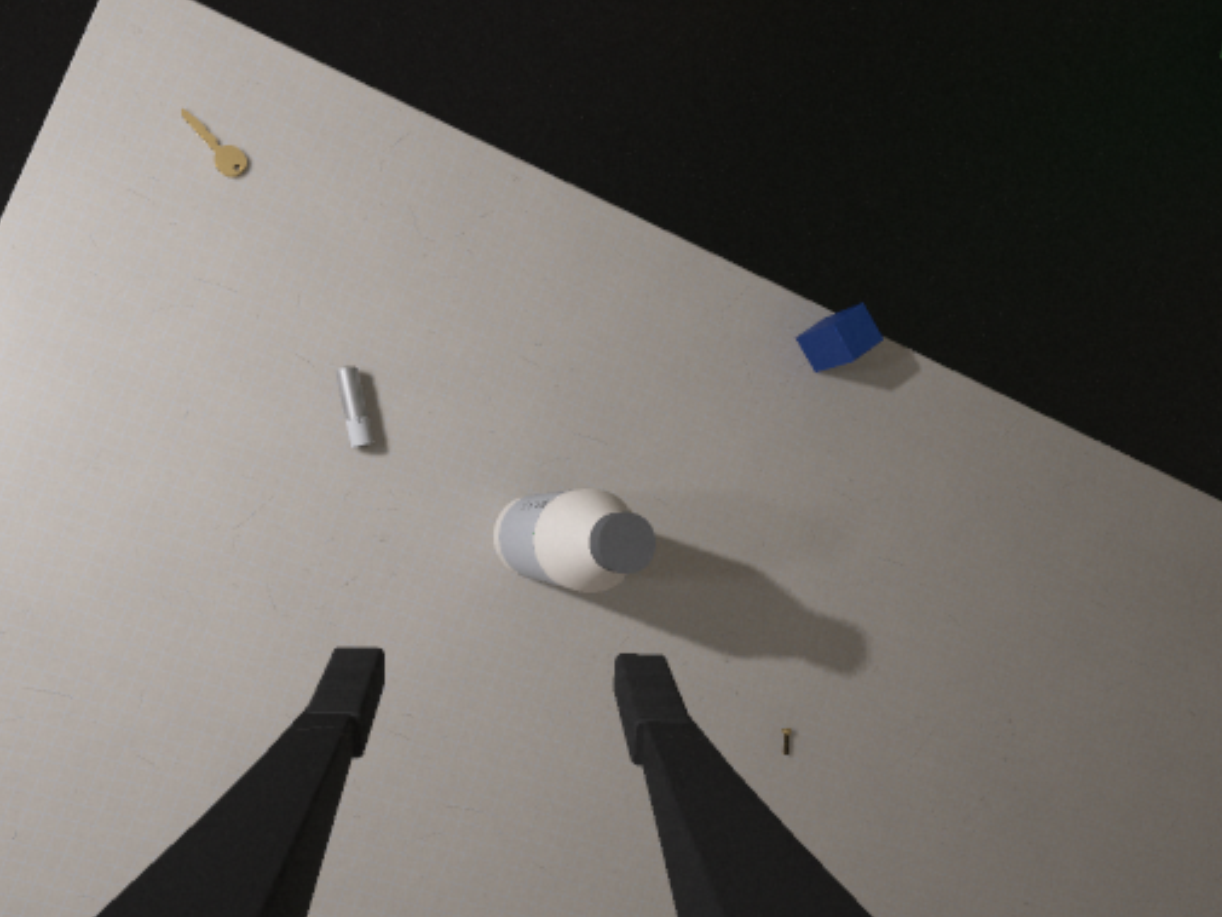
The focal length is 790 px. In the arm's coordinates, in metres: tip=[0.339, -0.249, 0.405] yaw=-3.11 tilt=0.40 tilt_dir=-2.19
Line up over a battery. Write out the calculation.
Battery: pixel (354, 407)
Going straight down, the gripper lands at: (361, 564)
Gap right in the image ≈ -0.008 m
Gap up in the image ≈ 0.099 m
Image right, in the arm's axes = (cos(yaw), sin(yaw)) = (cos(-3.11), sin(-3.11)) = (-1.000, -0.032)
Image up, in the arm's axes = (-sin(yaw), cos(yaw)) = (0.032, -1.000)
Move = gap right × image right + gap up × image up = -0.008 × (-1.000, -0.032) + 0.099 × (0.032, -1.000) = (0.011, -0.099) m
Goal = tip + move = (0.339, -0.249) + (0.011, -0.099) = (0.350, -0.348) m
Length of the move = √(0.011² + (-0.099)²) = 0.100 m
Lined up already (within 0.02 m)? 0.100 ≥ 0.02, so no
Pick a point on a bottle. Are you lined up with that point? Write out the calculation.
Bottle: pixel (574, 538)
Going straight down, the gripper lands at: (361, 564)
Gap right in the image ≈ 0.098 m
Gap up in the image ≈ 0.022 m
Image right, in the arm's axes = (cos(yaw), sin(yaw)) = (cos(-3.11), sin(-3.11)) = (-1.000, -0.032)
Image up, in the arm's axes = (-sin(yaw), cos(yaw)) = (0.032, -1.000)
Move = gap right × image right + gap up × image up = 0.098 × (-1.000, -0.032) + 0.022 × (0.032, -1.000) = (-0.097, -0.025) m
Goal = tip + move = (0.339, -0.249) + (-0.097, -0.025) = (0.242, -0.274) m
Length of the move = √((-0.097)² + (-0.025)²) = 0.100 m
Lined up (within 0.02 m)? 0.100 ≥ 0.02, so no
